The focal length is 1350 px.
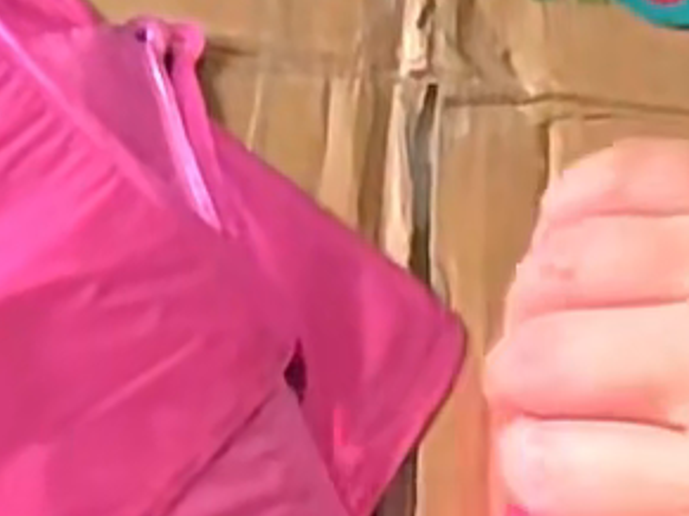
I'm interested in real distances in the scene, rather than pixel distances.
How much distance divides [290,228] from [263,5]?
7.9 centimetres

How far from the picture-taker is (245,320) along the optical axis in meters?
0.311

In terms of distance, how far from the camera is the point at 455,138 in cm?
35.5

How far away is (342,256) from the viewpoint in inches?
13.00

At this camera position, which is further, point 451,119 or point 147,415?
point 451,119

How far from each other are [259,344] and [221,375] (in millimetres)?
12

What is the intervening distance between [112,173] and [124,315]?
0.040 meters

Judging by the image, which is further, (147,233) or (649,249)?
(147,233)

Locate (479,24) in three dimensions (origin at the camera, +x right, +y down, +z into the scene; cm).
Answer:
(3.7, -6.5, 37.8)

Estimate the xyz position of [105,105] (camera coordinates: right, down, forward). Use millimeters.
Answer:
(-61, -39, 338)

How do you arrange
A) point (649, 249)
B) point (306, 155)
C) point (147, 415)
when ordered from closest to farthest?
point (649, 249) → point (147, 415) → point (306, 155)

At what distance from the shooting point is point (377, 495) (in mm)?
302

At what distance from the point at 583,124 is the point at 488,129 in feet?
0.086

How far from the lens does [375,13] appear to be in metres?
0.379

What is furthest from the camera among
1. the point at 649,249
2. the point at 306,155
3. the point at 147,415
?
the point at 306,155

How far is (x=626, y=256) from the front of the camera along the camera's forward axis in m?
0.247

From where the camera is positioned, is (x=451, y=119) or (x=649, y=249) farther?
(x=451, y=119)

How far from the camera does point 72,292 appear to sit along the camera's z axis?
0.306 meters

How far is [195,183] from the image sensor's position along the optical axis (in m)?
0.331

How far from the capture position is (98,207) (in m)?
0.319

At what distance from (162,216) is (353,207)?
0.052m

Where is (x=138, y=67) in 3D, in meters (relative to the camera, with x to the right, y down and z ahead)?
(-0.054, -0.050, 0.351)
